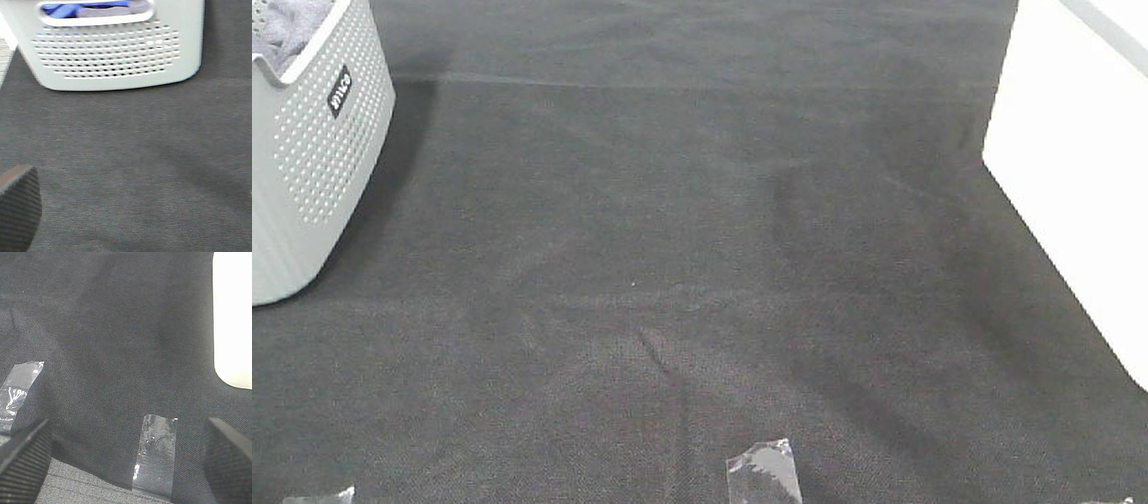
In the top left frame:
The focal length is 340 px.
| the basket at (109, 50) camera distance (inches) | 16.3 |
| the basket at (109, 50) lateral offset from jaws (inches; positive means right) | -3.0 |
